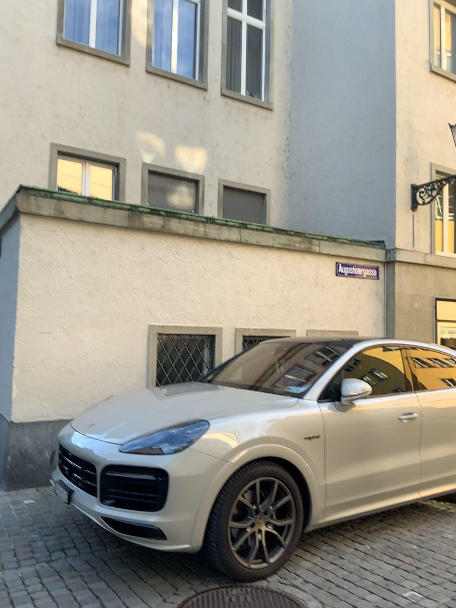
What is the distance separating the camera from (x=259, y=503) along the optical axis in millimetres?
3383

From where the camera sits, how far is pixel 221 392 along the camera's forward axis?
3979mm

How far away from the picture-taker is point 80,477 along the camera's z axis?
349cm

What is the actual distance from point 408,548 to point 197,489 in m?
1.81

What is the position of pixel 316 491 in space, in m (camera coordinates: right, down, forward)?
(0.64, 1.40, 3.63)

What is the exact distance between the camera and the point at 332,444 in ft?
12.2

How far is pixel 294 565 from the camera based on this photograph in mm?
3486

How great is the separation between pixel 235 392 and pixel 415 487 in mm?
1720

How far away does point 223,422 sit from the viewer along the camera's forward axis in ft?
11.2

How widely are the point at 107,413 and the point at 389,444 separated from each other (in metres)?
2.25

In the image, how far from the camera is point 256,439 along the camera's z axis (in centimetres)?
335

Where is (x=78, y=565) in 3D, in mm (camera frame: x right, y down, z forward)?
(-1041, 1876, 3539)

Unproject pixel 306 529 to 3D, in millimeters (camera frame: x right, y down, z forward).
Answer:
(565, 1653, 3596)

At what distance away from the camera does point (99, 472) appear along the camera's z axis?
128 inches

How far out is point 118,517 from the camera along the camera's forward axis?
312 cm
